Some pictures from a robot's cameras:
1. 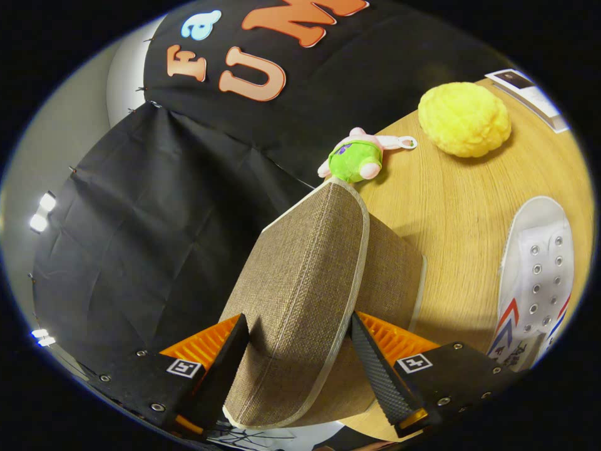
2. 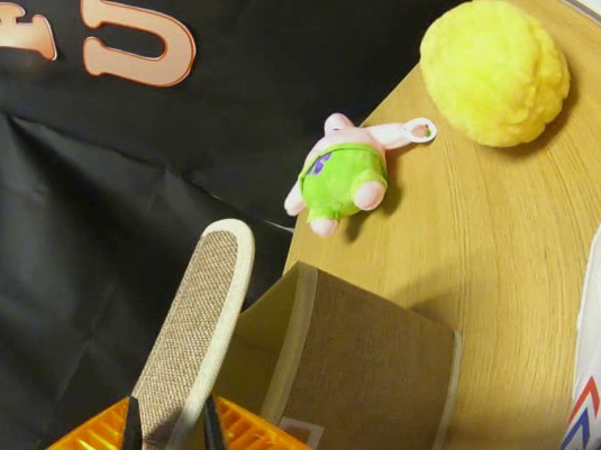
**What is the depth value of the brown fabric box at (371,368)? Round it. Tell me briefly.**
It's 20 centimetres away.

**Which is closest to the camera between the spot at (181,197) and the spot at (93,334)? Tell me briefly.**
Pretty sure it's the spot at (93,334).

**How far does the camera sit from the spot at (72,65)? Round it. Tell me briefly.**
85 centimetres or so.

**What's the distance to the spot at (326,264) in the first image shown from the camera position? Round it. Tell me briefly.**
Roughly 13 centimetres.

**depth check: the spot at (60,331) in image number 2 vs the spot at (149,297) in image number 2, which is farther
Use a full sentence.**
The farther one is the spot at (149,297) in image number 2.

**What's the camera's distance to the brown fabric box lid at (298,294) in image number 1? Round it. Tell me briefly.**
The depth is 12 centimetres.

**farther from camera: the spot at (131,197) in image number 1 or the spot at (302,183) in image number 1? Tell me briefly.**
The spot at (302,183) in image number 1, it's more distant.

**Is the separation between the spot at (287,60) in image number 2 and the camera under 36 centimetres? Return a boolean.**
False

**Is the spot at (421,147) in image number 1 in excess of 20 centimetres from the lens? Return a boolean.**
True

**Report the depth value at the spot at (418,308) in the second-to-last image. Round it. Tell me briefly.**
20 centimetres, roughly.

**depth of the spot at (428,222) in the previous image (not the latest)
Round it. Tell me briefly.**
27 centimetres or so.

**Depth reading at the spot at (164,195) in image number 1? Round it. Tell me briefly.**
Looks like 85 centimetres.

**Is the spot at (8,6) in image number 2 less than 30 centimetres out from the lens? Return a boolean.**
False

